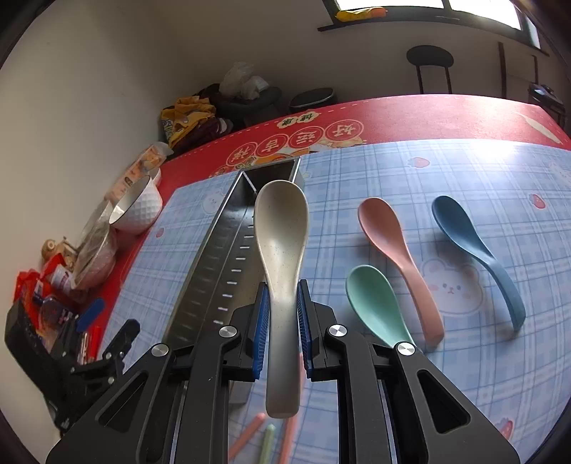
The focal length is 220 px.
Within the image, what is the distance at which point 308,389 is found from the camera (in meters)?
0.143

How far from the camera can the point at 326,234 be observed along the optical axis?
230mm

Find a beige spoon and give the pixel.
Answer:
(282, 221)

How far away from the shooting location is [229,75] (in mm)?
824

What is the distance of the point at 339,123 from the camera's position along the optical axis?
36.6cm

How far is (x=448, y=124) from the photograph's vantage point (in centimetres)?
25.1

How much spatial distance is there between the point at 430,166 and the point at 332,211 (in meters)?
0.145

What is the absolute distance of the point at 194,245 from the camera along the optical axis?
12.31 inches

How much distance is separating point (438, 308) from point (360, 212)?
11.5 cm

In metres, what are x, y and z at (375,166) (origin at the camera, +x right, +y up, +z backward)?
(0.124, 0.094, -0.261)

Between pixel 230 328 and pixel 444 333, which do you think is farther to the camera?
pixel 444 333

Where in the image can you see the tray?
(214,264)

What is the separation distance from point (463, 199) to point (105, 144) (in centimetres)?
103.8

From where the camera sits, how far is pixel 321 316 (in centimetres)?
8.9

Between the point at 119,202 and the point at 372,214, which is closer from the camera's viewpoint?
the point at 372,214

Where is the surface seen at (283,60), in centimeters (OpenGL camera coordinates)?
(1.1, 91.3, -86.8)

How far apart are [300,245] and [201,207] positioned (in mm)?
288

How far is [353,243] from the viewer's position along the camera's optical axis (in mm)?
209

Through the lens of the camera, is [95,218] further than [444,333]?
Yes
